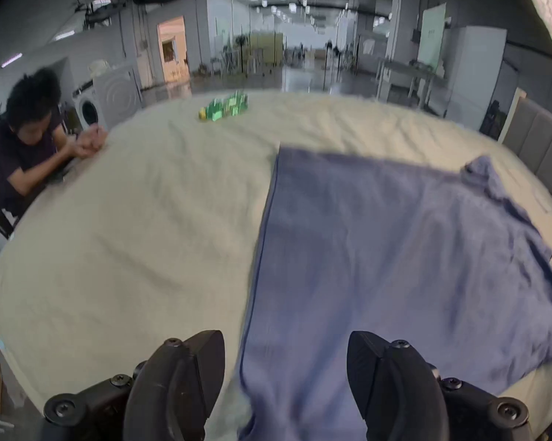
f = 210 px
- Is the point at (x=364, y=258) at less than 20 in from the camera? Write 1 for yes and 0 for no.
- 1
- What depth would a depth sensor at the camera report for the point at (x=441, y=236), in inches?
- 8.7 in
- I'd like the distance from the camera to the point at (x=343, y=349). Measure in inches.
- 5.7 in
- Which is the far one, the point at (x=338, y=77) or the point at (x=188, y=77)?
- the point at (x=188, y=77)
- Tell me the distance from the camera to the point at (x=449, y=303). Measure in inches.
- 6.3 in
